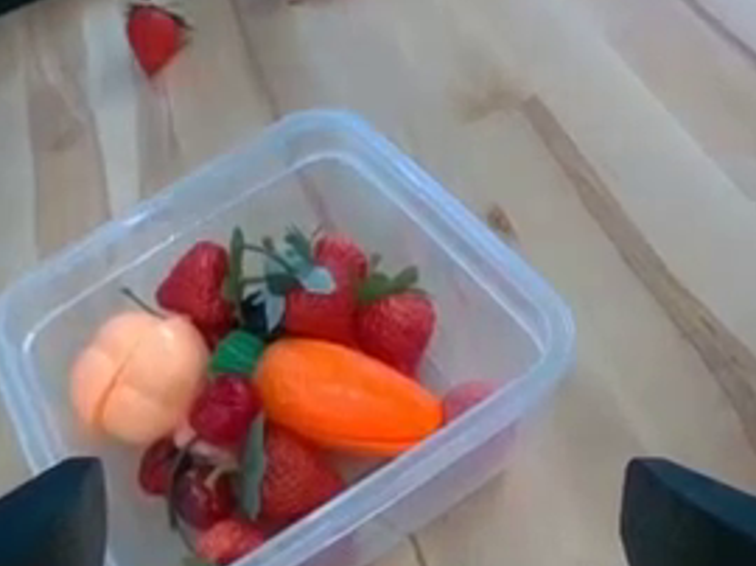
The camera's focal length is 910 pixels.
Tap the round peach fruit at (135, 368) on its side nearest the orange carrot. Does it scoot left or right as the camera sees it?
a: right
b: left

b: left

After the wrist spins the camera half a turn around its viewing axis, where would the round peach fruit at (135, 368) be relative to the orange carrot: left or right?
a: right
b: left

a: right

